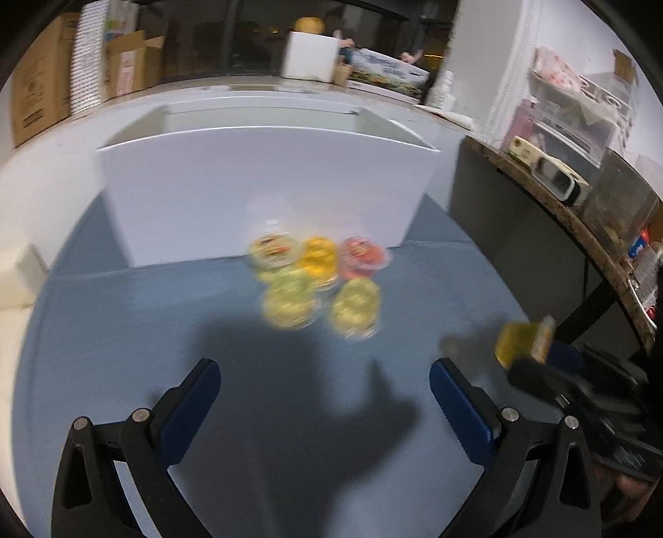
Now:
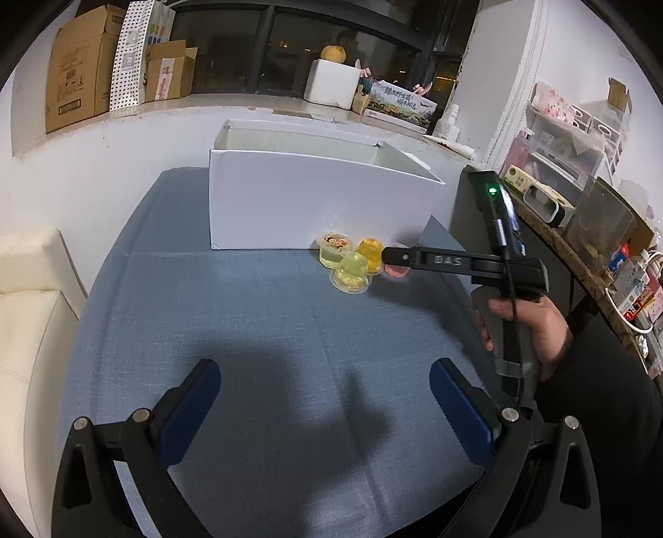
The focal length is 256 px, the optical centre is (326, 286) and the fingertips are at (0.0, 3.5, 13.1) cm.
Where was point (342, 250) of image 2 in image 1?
[278, 260]
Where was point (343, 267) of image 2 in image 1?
[276, 284]
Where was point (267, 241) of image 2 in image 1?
[192, 249]
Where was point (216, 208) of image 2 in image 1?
[122, 214]
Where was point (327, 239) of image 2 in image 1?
[263, 243]
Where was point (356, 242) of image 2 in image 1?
[302, 244]
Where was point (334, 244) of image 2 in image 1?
[270, 250]
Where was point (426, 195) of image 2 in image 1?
[414, 167]
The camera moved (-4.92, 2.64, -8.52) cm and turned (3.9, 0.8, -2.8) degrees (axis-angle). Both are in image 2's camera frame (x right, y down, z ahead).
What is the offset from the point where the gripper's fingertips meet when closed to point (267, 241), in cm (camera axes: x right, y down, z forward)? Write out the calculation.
Same point in image 1: (192, 249)
Lens distortion: too large to triangulate
Depth ≈ 28.8 cm
Right of the camera ≈ -6.9 cm
Down from the camera ≈ -5.2 cm
Offset = (right, down, depth) − fingertips = (-6.9, -5.2, 28.8) − (0.0, 3.5, 13.1) = (-6.9, -8.7, 15.7) cm
Between the fingers? no
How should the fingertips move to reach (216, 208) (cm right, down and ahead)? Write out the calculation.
Same point in image 1: (122, 214)
Lens distortion: too large to triangulate
Depth ≈ 23.8 cm
Right of the camera ≈ -11.4 cm
Down from the camera ≈ -8.1 cm
Offset = (right, down, depth) − fingertips = (-11.4, -8.1, 23.8) − (0.0, 3.5, 13.1) = (-11.4, -11.6, 10.7) cm
Between the fingers? no
